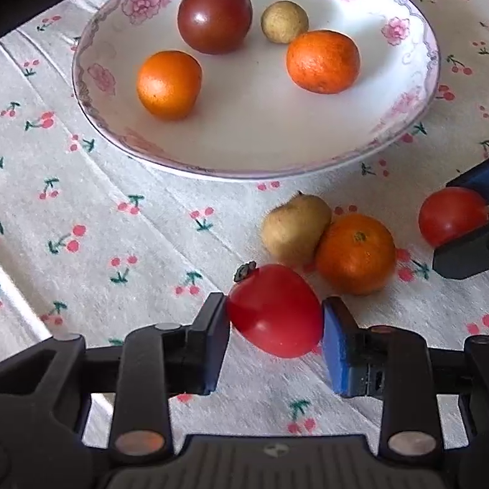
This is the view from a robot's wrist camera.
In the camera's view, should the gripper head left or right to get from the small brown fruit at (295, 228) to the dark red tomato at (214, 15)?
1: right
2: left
2

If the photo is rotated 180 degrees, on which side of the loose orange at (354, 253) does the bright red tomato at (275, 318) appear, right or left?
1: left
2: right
2

